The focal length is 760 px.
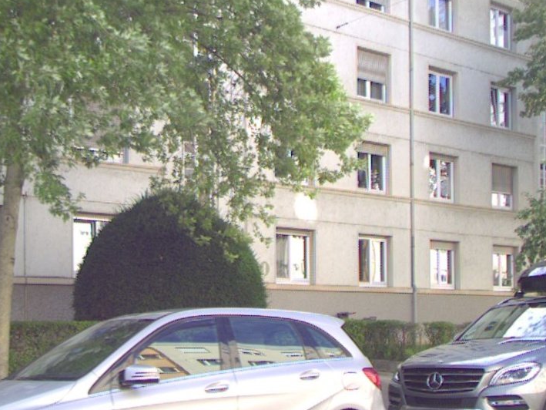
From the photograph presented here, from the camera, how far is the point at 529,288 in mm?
10163

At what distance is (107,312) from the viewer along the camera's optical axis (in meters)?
14.1

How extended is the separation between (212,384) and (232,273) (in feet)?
29.3

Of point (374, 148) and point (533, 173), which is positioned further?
point (533, 173)

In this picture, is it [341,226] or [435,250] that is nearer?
[341,226]

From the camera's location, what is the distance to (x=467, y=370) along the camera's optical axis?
831 cm

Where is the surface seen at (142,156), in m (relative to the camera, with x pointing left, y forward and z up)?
(1.50, 8.63, 0.54)

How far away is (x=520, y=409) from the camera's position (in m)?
7.96

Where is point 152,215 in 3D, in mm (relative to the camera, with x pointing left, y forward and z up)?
(2354, 14750, -182)

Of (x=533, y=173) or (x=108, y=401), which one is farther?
(x=533, y=173)

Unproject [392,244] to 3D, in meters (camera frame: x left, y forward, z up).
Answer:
(-4.00, 27.11, -1.35)

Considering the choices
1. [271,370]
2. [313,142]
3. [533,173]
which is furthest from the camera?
[533,173]

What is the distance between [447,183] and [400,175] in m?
2.89

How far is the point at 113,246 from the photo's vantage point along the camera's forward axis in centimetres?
1440

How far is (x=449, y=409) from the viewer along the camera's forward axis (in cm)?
822

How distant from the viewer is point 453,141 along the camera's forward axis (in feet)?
97.8

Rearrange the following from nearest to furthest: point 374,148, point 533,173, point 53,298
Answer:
1. point 53,298
2. point 374,148
3. point 533,173

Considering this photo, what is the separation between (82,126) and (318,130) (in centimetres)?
433

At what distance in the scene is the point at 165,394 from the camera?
5.40 metres

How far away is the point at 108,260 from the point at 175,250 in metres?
1.38

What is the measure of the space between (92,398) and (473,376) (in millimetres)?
5985

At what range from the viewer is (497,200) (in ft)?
105

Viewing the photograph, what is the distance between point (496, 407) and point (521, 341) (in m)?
0.94
